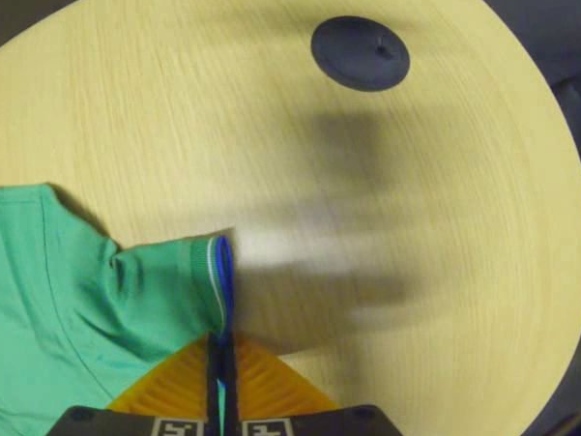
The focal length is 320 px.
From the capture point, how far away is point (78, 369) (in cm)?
13.5

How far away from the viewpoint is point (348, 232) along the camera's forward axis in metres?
0.14

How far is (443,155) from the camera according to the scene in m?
0.14

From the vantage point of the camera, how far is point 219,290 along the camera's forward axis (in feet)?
0.43

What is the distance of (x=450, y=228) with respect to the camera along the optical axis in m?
0.14

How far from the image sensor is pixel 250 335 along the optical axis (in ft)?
0.46

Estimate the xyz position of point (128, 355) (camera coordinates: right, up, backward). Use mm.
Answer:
(-79, -83, -129)

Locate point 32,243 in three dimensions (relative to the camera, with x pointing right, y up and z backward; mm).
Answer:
(-149, -20, -134)

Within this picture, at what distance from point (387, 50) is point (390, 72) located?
1.6 centimetres

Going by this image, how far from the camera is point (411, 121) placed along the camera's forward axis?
14.2cm

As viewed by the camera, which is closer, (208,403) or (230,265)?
(208,403)

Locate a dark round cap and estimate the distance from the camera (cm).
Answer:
(362,53), 14.1 cm

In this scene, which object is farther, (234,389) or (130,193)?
(130,193)

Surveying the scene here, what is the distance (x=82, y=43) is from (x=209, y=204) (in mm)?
156

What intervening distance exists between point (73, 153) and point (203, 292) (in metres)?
0.11

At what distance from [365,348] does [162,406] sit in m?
0.10

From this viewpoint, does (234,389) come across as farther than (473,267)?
No

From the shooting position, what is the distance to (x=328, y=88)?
0.14 m
